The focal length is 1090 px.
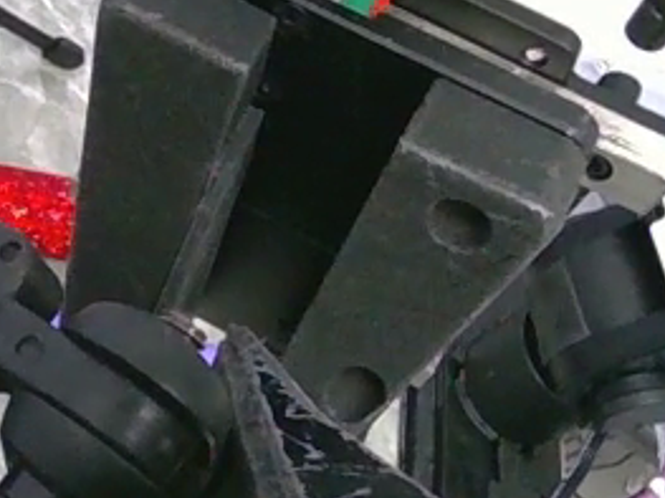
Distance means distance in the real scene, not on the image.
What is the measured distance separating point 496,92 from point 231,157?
35 millimetres

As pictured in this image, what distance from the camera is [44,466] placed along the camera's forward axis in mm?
114

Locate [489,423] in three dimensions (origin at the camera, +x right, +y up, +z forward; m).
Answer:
(0.075, -0.086, 0.567)

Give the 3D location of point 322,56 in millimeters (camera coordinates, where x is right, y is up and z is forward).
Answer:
(-2, 25, 143)

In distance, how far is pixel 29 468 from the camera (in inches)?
4.55

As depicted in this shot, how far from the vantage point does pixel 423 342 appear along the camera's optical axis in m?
0.150

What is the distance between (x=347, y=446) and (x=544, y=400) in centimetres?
44.8

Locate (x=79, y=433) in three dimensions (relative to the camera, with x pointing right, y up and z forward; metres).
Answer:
(-0.027, -0.020, 0.115)

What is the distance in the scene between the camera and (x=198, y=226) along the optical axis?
0.497 feet

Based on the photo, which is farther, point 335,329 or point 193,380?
point 335,329

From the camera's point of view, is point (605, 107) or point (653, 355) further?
point (653, 355)

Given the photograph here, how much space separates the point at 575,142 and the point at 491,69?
0.044 feet

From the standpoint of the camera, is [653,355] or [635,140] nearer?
[635,140]

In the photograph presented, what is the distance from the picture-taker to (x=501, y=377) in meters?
0.552

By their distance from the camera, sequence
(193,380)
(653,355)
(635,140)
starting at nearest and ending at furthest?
1. (193,380)
2. (635,140)
3. (653,355)

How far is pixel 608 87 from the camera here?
0.503ft

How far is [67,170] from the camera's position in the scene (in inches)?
21.21

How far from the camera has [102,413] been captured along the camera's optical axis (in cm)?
11.4

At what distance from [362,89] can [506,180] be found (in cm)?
2.4

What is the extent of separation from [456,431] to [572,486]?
0.060 m

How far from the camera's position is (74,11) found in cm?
58.9

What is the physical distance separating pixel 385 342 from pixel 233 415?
0.043 m

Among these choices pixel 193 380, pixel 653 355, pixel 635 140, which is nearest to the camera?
pixel 193 380
